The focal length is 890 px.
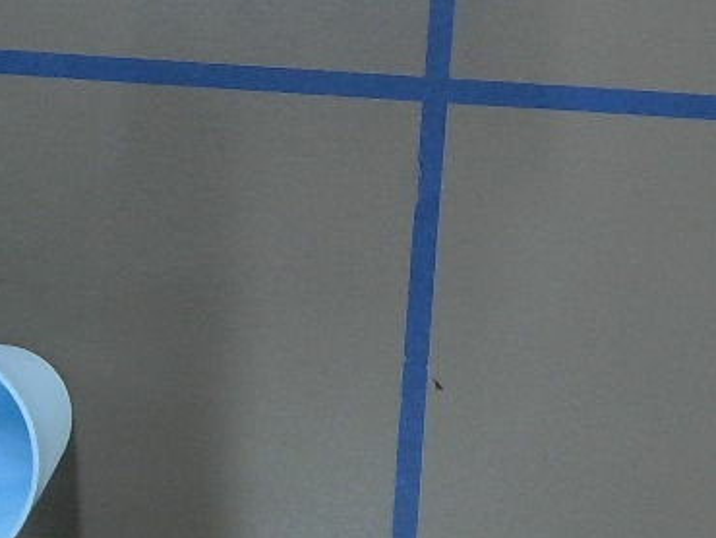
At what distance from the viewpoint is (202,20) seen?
0.355 metres

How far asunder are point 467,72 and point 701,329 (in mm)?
139

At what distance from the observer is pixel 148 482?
35.9 centimetres

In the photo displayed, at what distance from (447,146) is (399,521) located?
0.152m

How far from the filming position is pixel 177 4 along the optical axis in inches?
13.96

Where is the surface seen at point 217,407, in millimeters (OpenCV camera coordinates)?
(-57, 56, 360)

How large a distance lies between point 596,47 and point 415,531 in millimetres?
208

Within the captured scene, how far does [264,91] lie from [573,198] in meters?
0.132

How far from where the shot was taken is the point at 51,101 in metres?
0.352

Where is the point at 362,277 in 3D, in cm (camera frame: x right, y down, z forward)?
(0.2, 0.3, 36.3)

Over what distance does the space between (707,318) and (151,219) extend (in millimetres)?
227

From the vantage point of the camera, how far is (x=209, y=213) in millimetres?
358

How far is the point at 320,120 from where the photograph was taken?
360 millimetres

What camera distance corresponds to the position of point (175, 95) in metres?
0.355

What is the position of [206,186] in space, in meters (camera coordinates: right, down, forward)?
(-0.062, -0.033, 0.357)

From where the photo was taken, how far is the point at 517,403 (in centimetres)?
36.9

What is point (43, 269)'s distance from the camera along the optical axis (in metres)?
0.354

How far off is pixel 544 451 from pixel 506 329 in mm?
51
